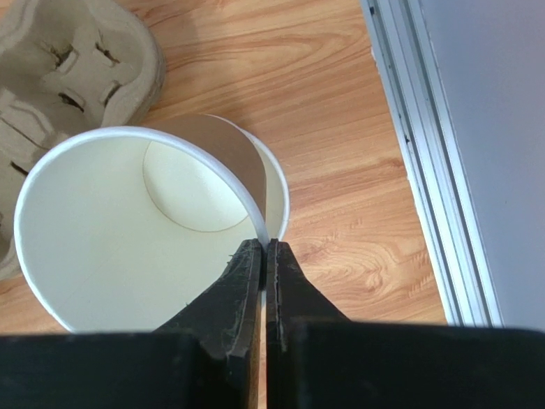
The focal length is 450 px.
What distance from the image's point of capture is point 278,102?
0.367 meters

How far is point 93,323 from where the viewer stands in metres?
0.161

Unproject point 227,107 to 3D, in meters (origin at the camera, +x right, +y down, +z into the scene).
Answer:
(-0.036, -0.079, 0.364)

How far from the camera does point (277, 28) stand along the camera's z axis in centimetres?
36.2

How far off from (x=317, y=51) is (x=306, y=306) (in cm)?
31.3

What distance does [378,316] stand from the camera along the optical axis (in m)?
0.388

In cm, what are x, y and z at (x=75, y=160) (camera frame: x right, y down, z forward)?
(-6.6, -1.5, 14.9)

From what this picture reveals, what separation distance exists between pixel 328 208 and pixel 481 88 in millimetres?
154

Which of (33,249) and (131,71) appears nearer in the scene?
(33,249)

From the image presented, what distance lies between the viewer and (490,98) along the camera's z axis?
1.146ft

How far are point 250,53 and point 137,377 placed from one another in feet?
1.169

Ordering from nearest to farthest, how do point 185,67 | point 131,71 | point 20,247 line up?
1. point 20,247
2. point 131,71
3. point 185,67

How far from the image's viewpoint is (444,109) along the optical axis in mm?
408

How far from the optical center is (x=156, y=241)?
20.1cm

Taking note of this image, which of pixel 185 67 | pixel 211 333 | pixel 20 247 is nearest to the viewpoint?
pixel 211 333

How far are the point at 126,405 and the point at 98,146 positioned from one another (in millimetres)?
142

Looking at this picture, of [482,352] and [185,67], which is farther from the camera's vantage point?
[185,67]

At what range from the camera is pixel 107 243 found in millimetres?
180

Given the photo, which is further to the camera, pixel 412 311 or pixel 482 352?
pixel 412 311

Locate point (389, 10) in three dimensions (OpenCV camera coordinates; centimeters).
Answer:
(9.9, -16.5, 38.1)

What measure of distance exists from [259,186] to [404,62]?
0.284m

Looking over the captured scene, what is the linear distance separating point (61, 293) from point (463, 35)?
348 mm

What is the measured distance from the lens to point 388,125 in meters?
0.375
